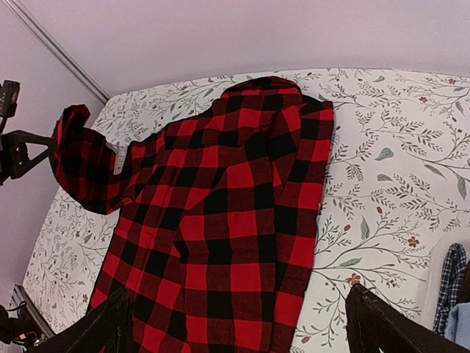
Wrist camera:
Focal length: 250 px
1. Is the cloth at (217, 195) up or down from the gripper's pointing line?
down
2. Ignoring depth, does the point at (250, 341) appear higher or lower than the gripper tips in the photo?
lower
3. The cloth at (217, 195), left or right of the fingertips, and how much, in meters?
0.027 meters to the left
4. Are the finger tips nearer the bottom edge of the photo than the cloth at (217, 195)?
yes
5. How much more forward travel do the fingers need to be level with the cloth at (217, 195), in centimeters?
around 25.9 centimeters
